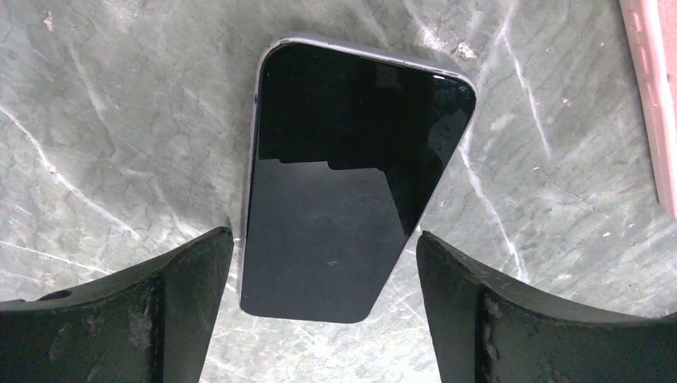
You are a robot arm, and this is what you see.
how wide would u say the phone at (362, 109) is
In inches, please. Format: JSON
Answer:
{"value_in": 2.7}
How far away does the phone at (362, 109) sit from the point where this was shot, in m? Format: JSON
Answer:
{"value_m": 0.111}
